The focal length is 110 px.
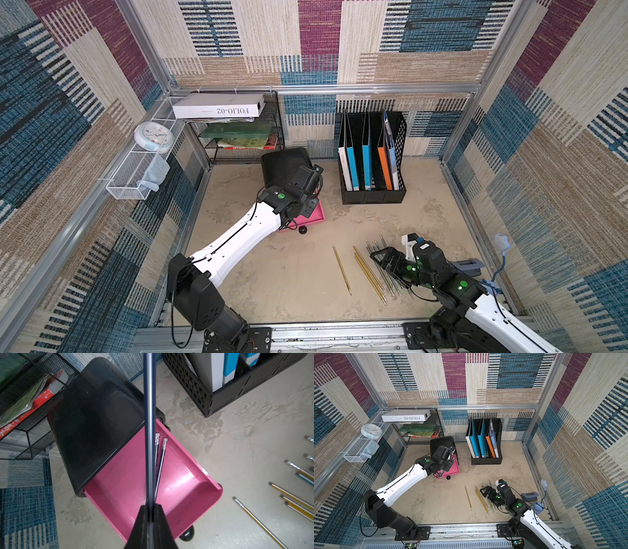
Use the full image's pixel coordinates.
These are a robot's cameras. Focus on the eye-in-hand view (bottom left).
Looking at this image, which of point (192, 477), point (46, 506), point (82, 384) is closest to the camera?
point (192, 477)

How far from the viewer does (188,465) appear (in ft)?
0.630

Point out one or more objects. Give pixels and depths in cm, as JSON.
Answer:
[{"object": "black chest", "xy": [95, 412], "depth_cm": 19.0}, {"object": "knob", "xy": [187, 535], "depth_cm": 17.0}, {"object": "black pencil", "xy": [150, 412], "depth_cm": 6.3}]

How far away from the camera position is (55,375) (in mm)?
321

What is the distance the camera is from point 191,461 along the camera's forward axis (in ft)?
0.559

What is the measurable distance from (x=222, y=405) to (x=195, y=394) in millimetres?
74

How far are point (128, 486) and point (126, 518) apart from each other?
0.055 meters

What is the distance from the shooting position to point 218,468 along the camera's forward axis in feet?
0.887

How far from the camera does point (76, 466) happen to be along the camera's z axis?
180mm

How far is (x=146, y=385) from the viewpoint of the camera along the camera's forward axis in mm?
57

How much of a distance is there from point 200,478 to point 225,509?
0.421ft

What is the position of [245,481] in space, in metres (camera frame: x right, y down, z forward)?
(0.211, 0.070, 0.248)

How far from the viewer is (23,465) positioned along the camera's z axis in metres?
0.452

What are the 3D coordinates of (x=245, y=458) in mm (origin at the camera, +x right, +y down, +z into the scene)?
(218, 21, 257)

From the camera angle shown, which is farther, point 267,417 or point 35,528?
point 35,528

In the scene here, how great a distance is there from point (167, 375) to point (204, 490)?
355 mm

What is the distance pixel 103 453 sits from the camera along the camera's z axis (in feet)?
0.549
